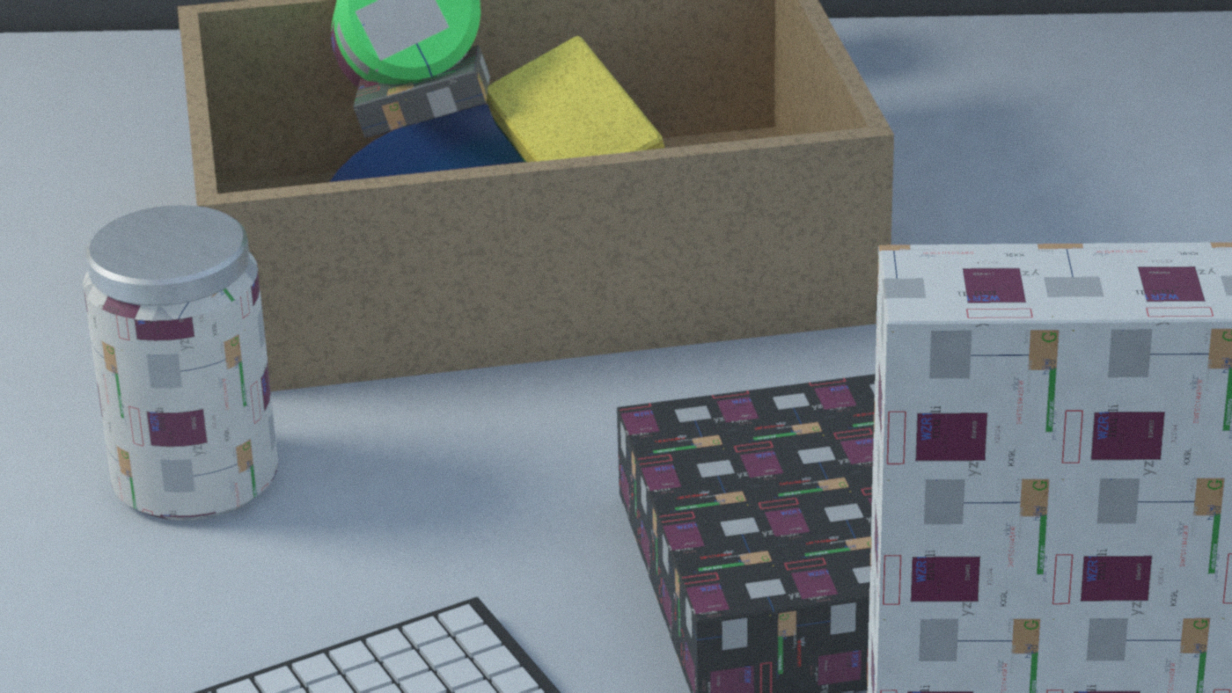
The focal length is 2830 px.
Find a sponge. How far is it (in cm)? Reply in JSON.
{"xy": [568, 108], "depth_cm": 162.6}
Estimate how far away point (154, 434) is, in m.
1.43
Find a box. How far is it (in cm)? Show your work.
Pixel: (422, 97)
Edges: (356, 111), (488, 72)
Apparent span = sqrt((488 - 356)^2 + (111 - 72)^2) = 138 px
Physical span: about 8.0 cm
Depth = focal length * physical span / apparent span = 2830 * 8.0 / 138 = 164.1 cm
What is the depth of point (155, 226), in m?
1.43
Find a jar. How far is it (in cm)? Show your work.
Pixel: (180, 361)
Edges: (161, 207), (200, 518)
Apparent span = sqrt((200 - 161)^2 + (518 - 207)^2) = 313 px
Physical span: about 16.1 cm
Depth = focal length * physical span / apparent span = 2830 * 16.1 / 313 = 145.6 cm
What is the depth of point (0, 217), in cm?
174.6
